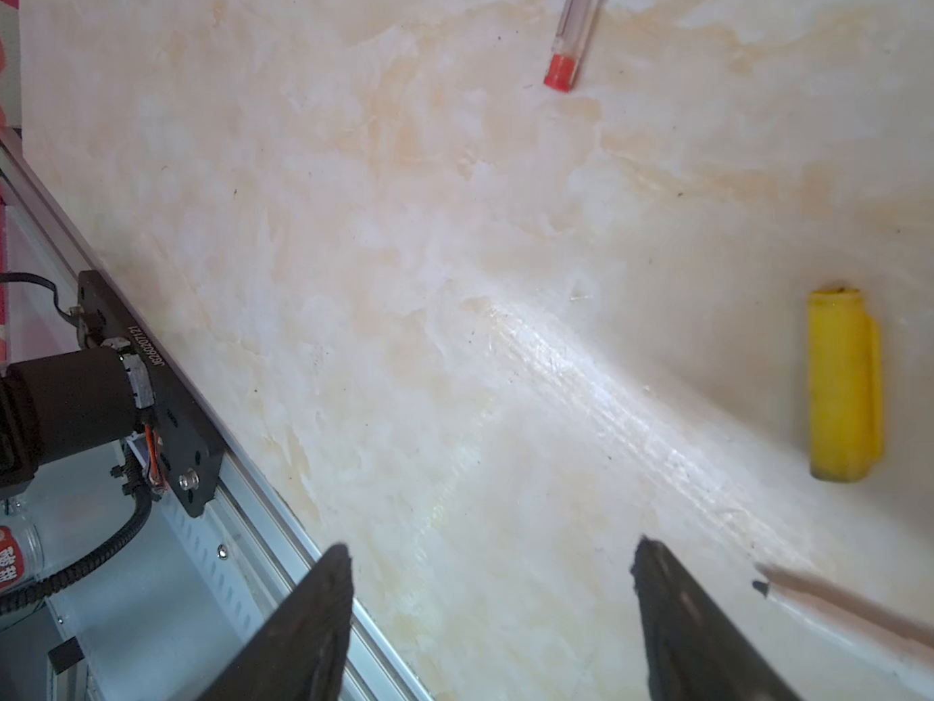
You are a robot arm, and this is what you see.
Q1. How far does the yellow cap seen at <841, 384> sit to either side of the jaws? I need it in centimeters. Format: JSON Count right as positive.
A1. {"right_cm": 8.1}

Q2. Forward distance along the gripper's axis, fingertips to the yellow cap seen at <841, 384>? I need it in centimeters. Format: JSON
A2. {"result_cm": 2.5}

